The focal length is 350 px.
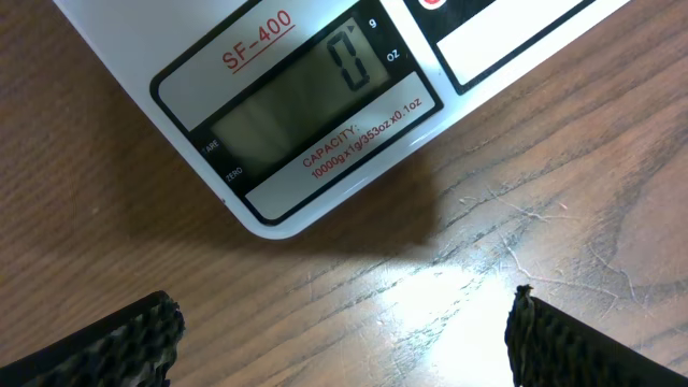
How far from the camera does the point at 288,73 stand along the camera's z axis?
0.10m

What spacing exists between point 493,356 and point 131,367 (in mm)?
127

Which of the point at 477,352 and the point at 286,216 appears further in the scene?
the point at 477,352

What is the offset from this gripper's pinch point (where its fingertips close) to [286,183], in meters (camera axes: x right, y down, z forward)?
(-0.018, -0.037, 0.014)

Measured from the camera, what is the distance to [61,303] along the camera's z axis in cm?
13.6

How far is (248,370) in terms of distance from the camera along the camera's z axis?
14.1 cm

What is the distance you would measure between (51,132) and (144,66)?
5.7 cm

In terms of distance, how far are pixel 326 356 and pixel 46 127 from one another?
0.438ft

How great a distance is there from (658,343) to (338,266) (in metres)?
0.13

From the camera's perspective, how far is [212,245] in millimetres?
131

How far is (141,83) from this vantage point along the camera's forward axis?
98mm

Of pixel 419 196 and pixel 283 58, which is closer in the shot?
pixel 283 58

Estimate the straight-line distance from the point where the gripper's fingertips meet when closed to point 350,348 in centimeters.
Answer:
5.2

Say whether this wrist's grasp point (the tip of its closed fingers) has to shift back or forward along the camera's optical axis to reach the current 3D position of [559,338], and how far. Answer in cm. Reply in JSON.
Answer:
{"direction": "back", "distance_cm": 1.8}

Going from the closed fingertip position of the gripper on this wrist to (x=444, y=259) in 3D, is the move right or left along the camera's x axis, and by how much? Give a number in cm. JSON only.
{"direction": "right", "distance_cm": 3.8}

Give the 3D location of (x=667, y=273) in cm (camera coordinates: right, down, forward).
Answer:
(12.3, 3.1, 13.3)

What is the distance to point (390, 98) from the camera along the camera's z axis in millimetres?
104

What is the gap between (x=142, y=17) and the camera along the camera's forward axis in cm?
9.4

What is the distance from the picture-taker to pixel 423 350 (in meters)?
0.14

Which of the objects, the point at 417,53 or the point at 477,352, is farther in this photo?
the point at 477,352

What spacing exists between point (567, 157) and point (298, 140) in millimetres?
96

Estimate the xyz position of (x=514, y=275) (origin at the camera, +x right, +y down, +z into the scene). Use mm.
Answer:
(64, 31, 133)

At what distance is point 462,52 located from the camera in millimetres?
102

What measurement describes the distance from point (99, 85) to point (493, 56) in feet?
0.43

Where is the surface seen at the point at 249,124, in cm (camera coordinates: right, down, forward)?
(-2.8, -2.1, 10.3)
